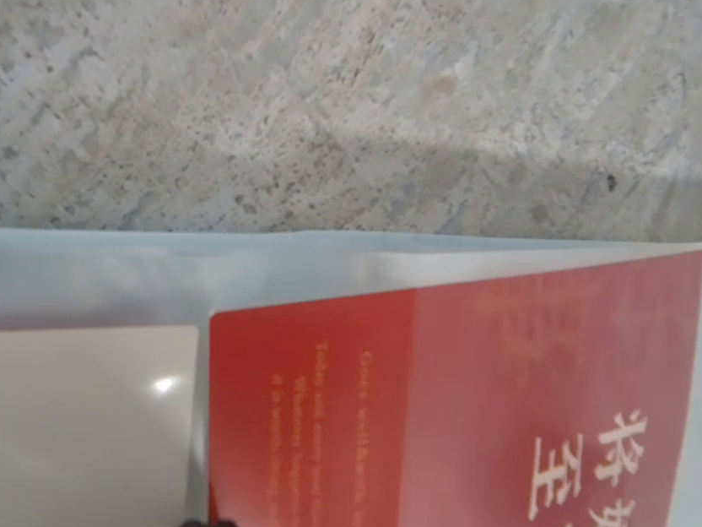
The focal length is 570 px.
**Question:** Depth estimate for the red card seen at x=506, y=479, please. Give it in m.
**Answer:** 0.144 m.

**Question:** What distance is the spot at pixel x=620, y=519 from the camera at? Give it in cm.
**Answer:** 17.8 cm.

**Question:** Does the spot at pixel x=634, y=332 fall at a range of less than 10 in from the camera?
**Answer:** Yes.

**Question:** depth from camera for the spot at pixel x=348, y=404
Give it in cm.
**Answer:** 11.2 cm.

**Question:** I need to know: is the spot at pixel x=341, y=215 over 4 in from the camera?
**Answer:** Yes.

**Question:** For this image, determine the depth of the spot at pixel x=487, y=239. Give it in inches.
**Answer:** 5.9 in.

